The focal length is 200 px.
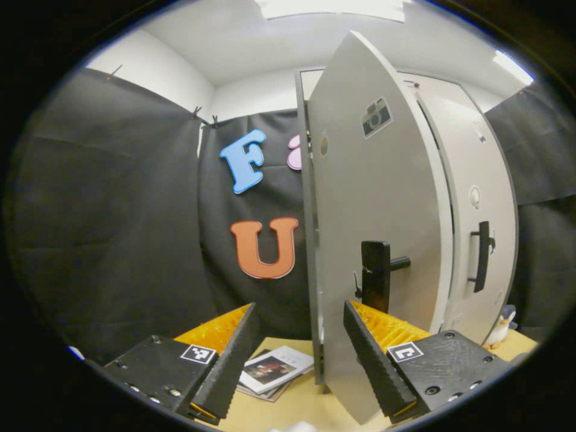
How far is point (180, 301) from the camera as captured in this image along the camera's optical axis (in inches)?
25.74

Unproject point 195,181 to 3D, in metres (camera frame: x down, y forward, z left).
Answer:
(-0.185, 0.839, 0.448)

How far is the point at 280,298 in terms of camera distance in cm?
82.8

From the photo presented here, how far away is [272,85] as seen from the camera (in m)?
1.252

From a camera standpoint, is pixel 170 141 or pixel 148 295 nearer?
pixel 148 295

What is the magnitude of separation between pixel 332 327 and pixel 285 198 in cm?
66.6

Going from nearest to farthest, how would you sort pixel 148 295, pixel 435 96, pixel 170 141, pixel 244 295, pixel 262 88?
pixel 435 96, pixel 148 295, pixel 170 141, pixel 244 295, pixel 262 88

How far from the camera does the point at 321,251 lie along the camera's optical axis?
1.072ft

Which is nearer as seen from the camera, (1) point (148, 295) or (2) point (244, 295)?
(1) point (148, 295)

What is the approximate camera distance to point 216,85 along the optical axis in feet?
4.476

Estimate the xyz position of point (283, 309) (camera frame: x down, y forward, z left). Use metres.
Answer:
(0.507, 0.821, 0.031)

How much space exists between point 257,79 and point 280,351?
6.878 feet

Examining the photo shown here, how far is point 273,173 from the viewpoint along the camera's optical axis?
87.4cm

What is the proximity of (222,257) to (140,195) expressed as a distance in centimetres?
50.3

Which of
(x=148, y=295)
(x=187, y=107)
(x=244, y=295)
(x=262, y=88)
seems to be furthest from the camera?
(x=262, y=88)

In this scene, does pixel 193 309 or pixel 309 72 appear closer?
pixel 309 72

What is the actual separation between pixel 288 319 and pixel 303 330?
0.108m

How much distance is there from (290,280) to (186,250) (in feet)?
1.605

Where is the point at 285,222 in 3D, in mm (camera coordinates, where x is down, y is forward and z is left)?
(32, 855, 11)

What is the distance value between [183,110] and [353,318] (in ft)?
3.561

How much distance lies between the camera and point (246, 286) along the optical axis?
0.857 metres

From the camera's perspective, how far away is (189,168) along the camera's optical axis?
31.57 inches

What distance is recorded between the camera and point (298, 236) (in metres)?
0.836
